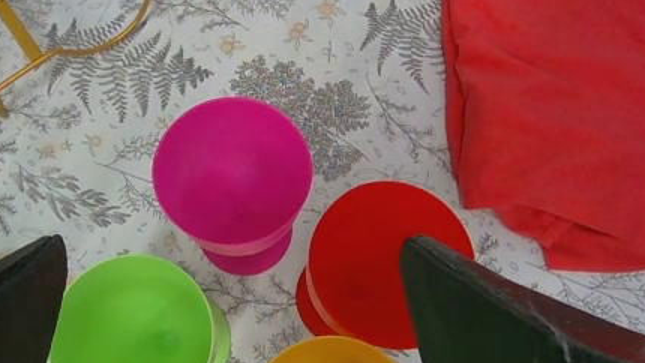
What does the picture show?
Brightly coloured cups stand on a white surface with a plant pattern, beside a folded red cloth, with dark gripper fingers at the edges.

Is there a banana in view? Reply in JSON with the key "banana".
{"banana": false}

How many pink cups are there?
One pink cup

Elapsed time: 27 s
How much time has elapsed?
The elapsed time is 27 seconds.

Along the approach direction, how far must the gripper still advance to reach the red cloth at <569, 75> in centimeters? Tell me briefly.
Around 27 cm to go.

